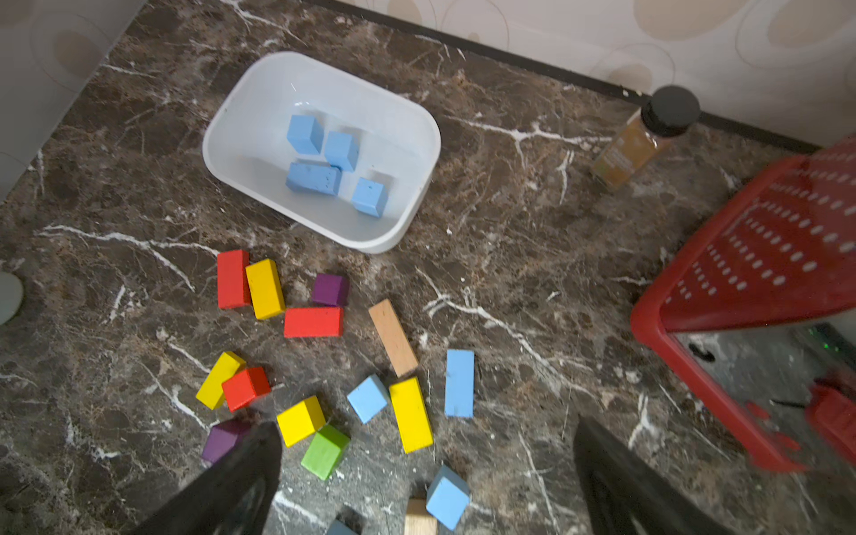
1. I'd like to know which is nearer the camera: the blue block @ (450, 489) or the white plastic tub @ (290, 84).
[1] the white plastic tub [2] the blue block
[2]
2. The small matte sky-blue cube @ (370, 398): how wide?
[1] 18 mm [2] 10 mm [3] 35 mm [4] 65 mm
[3]
